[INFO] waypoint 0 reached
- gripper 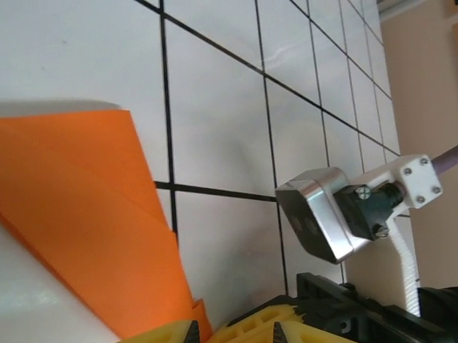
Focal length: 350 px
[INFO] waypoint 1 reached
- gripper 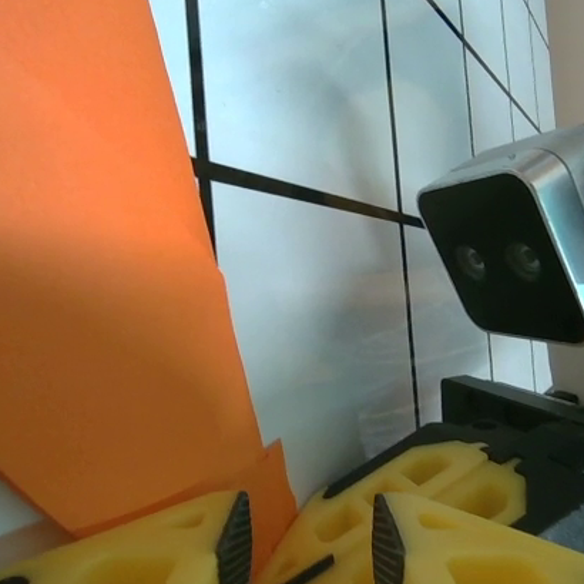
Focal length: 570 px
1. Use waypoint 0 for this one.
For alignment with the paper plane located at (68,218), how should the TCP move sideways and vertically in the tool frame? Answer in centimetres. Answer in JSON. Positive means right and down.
{"right_cm": -6.5, "down_cm": -1.1}
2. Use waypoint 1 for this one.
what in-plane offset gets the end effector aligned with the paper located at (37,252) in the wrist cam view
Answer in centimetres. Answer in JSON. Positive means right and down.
{"right_cm": -4.1, "down_cm": -4.3}
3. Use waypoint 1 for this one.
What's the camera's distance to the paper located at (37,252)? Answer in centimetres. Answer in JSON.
{"answer_cm": 8.2}
